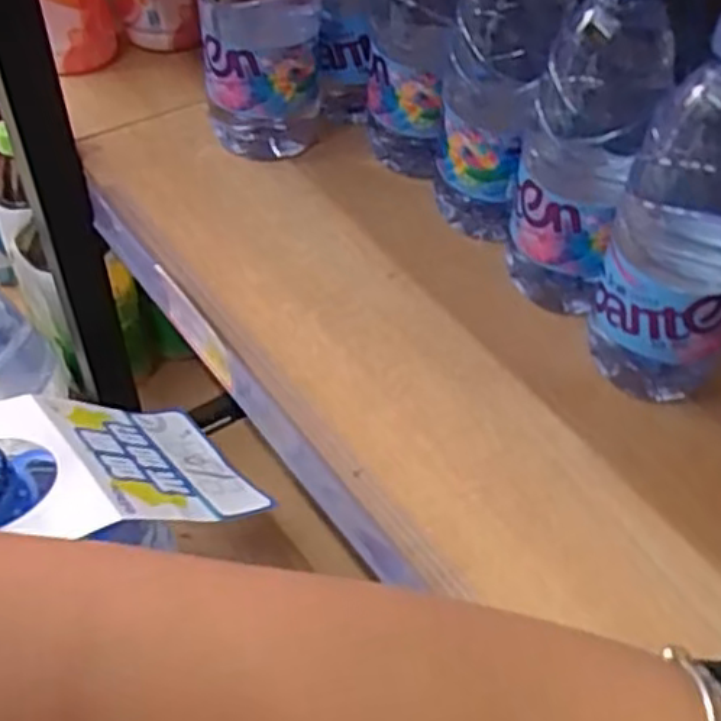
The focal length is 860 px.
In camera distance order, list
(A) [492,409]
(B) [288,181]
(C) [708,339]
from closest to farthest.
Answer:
(C) [708,339] → (A) [492,409] → (B) [288,181]

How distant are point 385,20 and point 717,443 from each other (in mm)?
316

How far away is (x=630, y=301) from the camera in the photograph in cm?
39.7

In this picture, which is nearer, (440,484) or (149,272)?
(440,484)

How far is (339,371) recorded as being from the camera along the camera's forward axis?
1.494 ft

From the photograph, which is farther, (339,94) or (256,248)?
(339,94)

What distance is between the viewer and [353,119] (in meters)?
0.602

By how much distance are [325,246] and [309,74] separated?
11.2cm

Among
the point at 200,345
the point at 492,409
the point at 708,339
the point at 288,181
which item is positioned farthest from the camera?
the point at 288,181

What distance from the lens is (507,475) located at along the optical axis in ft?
1.344

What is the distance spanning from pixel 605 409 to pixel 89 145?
0.367m

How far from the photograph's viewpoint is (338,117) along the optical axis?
0.602 m

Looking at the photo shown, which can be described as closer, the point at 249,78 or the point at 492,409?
the point at 492,409

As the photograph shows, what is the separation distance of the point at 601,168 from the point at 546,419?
0.129 m

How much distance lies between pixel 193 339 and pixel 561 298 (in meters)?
0.206

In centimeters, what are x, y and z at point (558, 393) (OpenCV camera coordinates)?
(10.4, 1.7, 44.5)

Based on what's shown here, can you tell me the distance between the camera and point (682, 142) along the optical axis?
1.148 feet

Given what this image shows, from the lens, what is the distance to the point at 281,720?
0.671 ft

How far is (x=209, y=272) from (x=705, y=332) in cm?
27.0

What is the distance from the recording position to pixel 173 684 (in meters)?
0.200

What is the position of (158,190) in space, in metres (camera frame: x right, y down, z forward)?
(-0.123, -0.105, 0.538)

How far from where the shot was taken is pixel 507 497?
400mm

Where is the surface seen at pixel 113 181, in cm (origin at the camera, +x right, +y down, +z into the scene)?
(-15.1, -11.2, 54.5)
